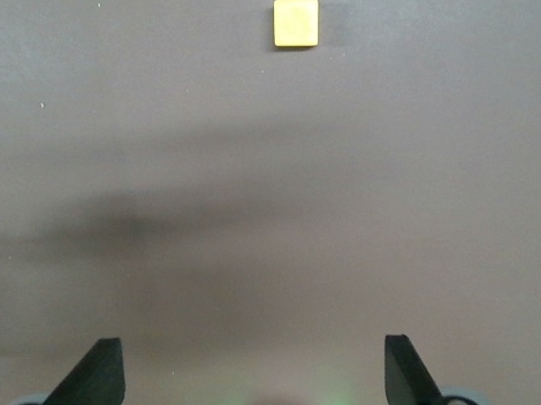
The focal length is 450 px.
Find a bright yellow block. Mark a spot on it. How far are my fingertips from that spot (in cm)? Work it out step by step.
Where the fingertips would meet: pixel (254, 343), depth ≈ 16.4 cm
Bright yellow block: pixel (295, 15), depth ≈ 50.6 cm
Ahead = object depth − fingertip depth = 50.6 − 16.4 = 34.2 cm
Right of the fingertips ≈ 2.4 cm
Down from the fingertips ≈ -24.9 cm
Straight-line distance = √(ahead² + right² + down²) = √(34.2² + 2.4² + (-24.9)²) = 42.4 cm
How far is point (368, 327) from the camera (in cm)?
66.0
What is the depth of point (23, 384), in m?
0.72
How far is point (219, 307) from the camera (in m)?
0.66
